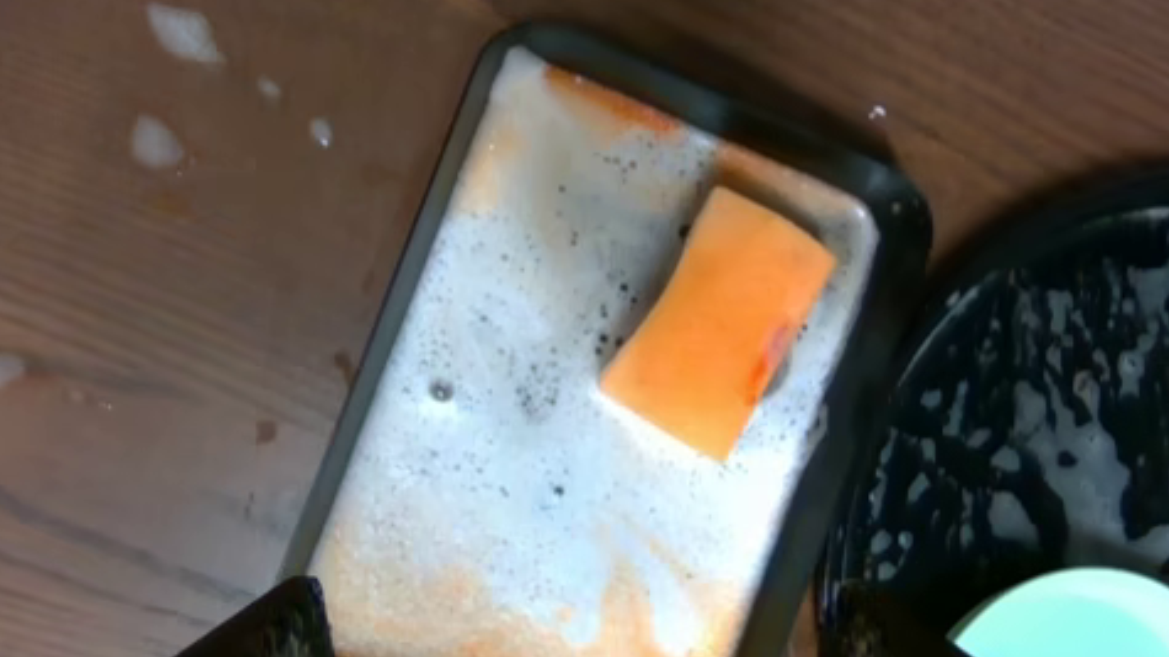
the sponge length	9 centimeters
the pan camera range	32 centimeters
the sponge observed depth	30 centimeters
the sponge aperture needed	5 centimeters
